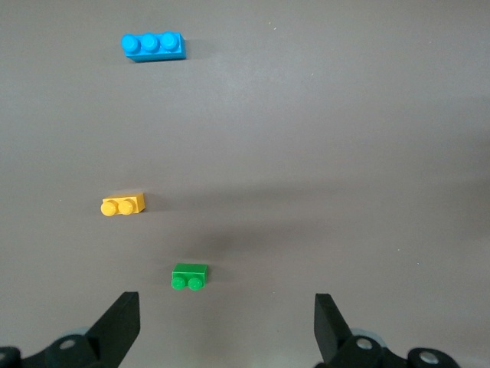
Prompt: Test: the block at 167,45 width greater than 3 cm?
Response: Yes

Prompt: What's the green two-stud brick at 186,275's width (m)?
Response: Somewhere near 0.064 m.

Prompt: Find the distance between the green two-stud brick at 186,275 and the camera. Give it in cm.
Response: Roughly 56.1 cm.

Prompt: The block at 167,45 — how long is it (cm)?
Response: It comes to about 9.9 cm.

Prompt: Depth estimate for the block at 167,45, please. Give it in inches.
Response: Estimated at 18.8 in.

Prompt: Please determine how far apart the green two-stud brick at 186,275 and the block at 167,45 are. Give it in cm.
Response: 40.5 cm

